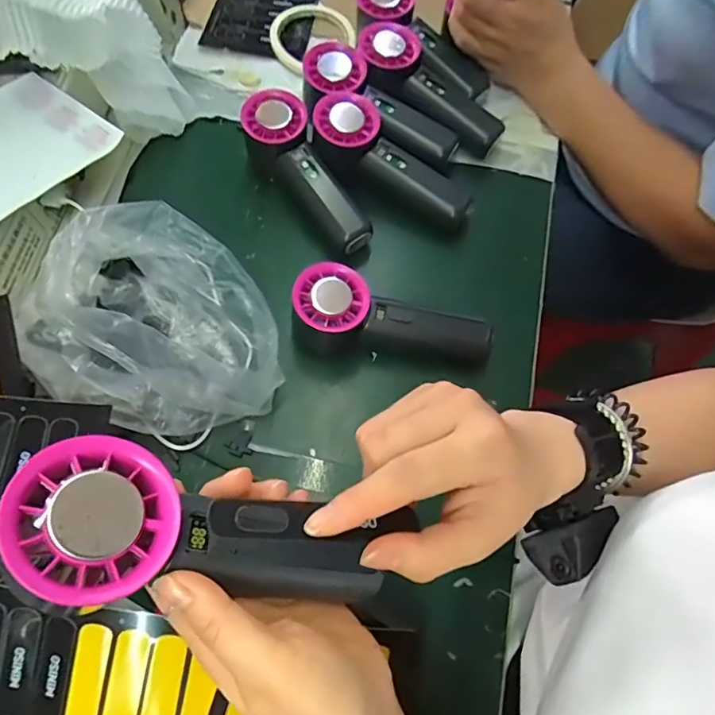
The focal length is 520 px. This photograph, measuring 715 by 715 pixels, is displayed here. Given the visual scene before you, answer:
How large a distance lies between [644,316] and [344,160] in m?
0.511

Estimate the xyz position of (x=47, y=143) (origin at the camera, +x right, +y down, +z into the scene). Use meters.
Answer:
(-0.256, -0.176, 0.425)

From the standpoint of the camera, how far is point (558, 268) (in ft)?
2.242

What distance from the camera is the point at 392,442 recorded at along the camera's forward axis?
21.3 cm

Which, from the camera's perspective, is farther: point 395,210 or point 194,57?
point 194,57

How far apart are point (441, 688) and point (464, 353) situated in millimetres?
236

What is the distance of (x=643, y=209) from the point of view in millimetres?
487

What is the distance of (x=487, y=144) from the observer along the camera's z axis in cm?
49.5

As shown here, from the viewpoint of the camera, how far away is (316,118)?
0.459 meters

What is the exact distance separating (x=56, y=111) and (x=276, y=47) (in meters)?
0.234

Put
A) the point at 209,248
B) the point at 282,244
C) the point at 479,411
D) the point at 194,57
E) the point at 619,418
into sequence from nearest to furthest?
1. the point at 479,411
2. the point at 619,418
3. the point at 209,248
4. the point at 282,244
5. the point at 194,57

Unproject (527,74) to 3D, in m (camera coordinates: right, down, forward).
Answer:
(0.159, -0.267, 0.508)

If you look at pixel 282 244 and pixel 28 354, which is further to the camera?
pixel 282 244

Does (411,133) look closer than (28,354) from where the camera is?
No

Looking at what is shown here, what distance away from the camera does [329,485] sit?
0.383 m

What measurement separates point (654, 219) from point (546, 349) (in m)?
0.387

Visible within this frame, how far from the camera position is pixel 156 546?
0.595 ft

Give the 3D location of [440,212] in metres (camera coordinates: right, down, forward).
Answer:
(0.072, -0.126, 0.460)

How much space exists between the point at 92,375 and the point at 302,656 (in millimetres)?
251

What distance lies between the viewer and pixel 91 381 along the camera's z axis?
0.346 meters

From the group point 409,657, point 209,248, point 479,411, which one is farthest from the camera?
point 209,248

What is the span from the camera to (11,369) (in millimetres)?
313

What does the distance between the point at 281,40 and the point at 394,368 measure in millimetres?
375
